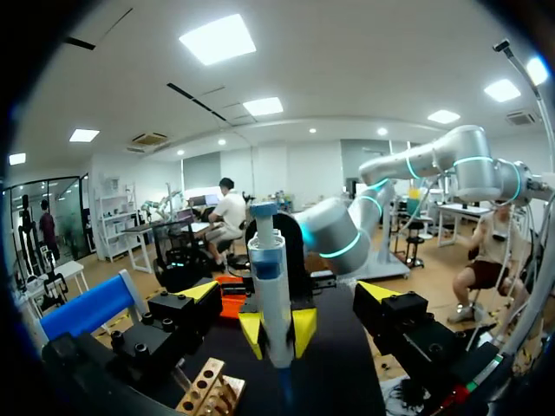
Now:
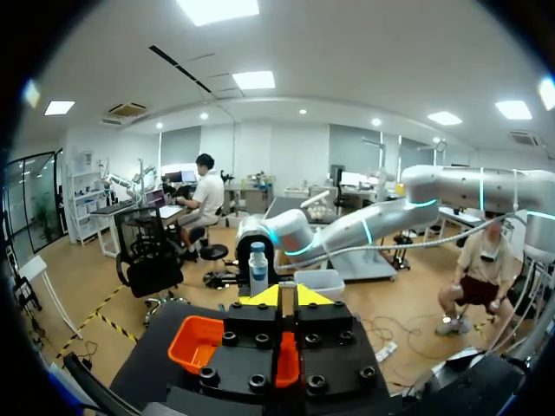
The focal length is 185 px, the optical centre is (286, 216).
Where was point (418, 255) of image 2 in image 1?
[432, 254]
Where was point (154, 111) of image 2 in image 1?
[175, 139]
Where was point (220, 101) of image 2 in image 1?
[236, 128]
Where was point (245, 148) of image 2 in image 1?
[264, 170]
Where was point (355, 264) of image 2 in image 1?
[369, 265]
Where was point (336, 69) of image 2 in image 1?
[334, 88]
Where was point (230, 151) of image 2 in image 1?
[249, 173]
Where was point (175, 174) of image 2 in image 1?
[199, 198]
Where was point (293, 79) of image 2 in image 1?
[298, 102]
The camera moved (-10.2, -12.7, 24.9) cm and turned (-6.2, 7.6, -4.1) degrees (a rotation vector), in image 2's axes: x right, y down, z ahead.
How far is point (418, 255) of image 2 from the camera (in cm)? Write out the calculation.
Match in image 1: (432, 254)
Lens distortion: too large to triangulate
Depth by eye ≈ 249.8 cm
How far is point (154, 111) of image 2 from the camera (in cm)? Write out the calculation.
Match in image 1: (175, 139)
Lens distortion: too large to triangulate
Depth by eye ≈ 280.2 cm
